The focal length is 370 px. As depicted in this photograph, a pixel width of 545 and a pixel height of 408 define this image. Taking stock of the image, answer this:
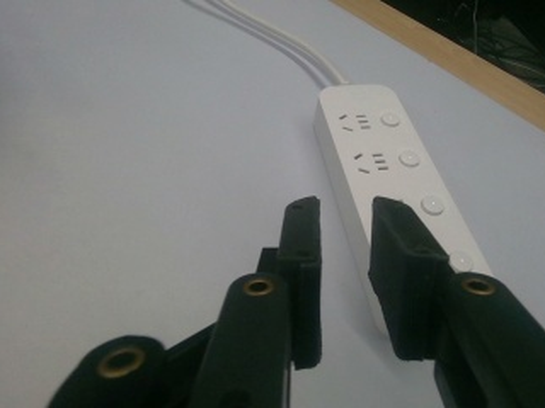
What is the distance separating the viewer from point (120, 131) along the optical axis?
306 mm

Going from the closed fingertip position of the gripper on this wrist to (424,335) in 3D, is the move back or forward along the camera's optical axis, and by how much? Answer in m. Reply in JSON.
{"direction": "back", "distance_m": 0.034}

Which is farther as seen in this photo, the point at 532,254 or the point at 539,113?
the point at 539,113

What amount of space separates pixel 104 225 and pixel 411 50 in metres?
0.358

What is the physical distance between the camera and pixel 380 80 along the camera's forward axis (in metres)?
0.361

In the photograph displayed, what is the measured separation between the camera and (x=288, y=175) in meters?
0.283

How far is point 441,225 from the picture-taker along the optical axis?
221mm

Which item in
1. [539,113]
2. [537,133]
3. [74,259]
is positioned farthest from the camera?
[539,113]

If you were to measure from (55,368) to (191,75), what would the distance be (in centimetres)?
26.0

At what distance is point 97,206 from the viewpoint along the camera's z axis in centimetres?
26.2

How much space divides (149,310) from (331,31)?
1.149 ft

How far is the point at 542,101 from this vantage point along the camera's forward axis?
0.363 meters

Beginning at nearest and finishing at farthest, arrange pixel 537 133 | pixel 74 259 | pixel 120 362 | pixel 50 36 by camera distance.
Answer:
pixel 120 362, pixel 74 259, pixel 537 133, pixel 50 36

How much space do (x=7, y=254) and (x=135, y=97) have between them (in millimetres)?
161

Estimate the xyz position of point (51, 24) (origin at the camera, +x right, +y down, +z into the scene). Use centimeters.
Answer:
(-22.5, -18.4, 39.7)

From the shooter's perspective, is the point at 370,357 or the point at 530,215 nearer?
the point at 370,357

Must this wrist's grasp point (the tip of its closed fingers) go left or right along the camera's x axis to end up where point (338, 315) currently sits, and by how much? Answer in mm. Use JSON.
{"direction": "right", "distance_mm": 21}

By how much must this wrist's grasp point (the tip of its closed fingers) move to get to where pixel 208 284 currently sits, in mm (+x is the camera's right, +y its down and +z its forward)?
(-57, 41, 118)

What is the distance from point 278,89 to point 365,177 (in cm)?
14.8

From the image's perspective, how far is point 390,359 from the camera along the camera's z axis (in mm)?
204

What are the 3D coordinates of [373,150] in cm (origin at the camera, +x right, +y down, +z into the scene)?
(7.3, -3.8, 25.9)

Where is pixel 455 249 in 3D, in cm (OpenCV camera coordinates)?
(10.9, 2.7, 21.1)

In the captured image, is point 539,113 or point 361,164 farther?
point 539,113

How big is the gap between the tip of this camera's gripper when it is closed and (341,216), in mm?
150

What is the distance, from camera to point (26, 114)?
0.315 metres

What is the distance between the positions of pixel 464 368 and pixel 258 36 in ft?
1.311

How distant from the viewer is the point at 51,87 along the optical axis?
1.104 feet
